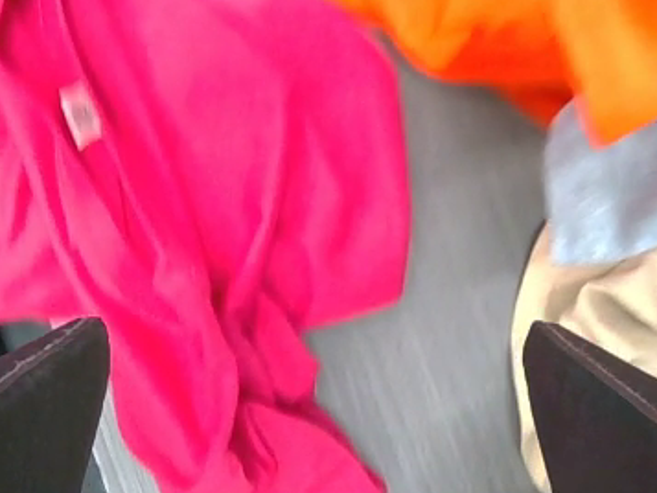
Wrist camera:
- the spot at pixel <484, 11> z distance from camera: 43.1 cm.
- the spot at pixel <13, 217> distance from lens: 40.0 cm.
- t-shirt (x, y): <179, 138>
